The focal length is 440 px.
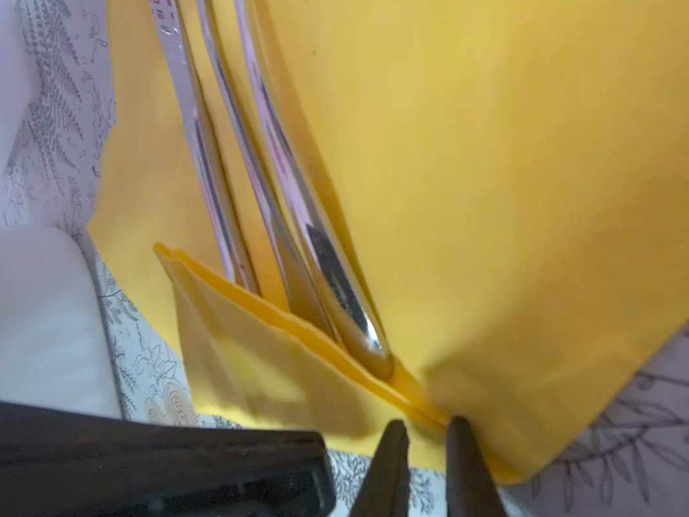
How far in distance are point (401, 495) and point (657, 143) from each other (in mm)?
67

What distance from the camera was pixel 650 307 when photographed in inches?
2.36

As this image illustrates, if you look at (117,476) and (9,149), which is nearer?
(117,476)

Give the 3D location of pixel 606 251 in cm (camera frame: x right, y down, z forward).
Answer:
(4.1, -0.1, 6.2)

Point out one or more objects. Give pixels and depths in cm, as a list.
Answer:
- utensils [314,235]: 11.2 cm

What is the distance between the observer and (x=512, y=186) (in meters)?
0.071

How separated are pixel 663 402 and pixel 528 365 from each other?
22 millimetres

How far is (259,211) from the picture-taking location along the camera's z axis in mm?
136

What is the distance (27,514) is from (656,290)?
0.344ft

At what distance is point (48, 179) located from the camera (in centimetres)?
33.5

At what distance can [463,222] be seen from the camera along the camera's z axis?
0.080 meters

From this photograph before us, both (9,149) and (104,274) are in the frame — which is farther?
(9,149)

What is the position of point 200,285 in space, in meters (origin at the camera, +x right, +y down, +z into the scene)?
(-0.037, 0.006, 0.131)

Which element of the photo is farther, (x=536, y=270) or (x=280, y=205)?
(x=280, y=205)

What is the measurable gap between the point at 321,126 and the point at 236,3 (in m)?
0.038

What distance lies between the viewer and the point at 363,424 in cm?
11.3

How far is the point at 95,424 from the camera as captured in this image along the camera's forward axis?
107 millimetres

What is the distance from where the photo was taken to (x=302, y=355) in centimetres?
11.6
